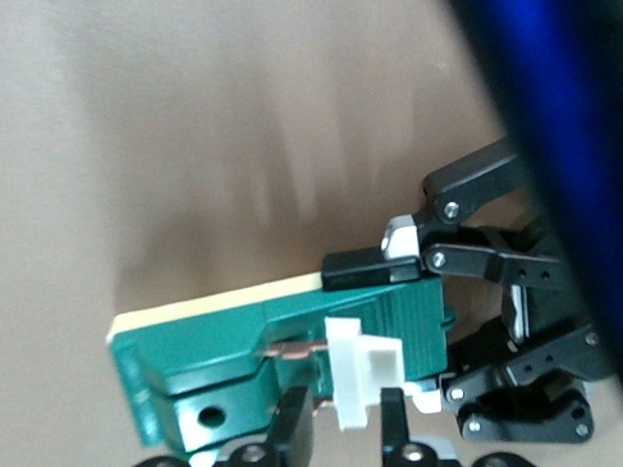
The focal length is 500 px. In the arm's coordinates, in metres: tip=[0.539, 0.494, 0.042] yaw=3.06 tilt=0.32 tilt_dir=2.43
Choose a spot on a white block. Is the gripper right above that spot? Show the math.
White block: at (365, 374)
Spot straight below the gripper: (342, 412)
Error right in the picture: about 0.009 m
Error up in the picture: about 0.012 m
Picture right, in the arm's axes = (cos(yaw), sin(yaw)) = (cos(3.06), sin(3.06)) = (-0.997, 0.082)
Picture up, in the arm's axes = (-sin(yaw), cos(yaw)) = (-0.082, -0.997)
Move = error right * picture right + error up * picture up = 0.009 * (-0.997, 0.082) + 0.012 * (-0.082, -0.997) = (-0.010, -0.011) m
Goal = tip + move = (0.539, 0.494) + (-0.010, -0.011) = (0.529, 0.483) m
Length of the move = sqrt((-0.010)^2 + (-0.011)^2) = 0.015 m
Lined up (within 0.02 m)? 0.015 < 0.02, so yes
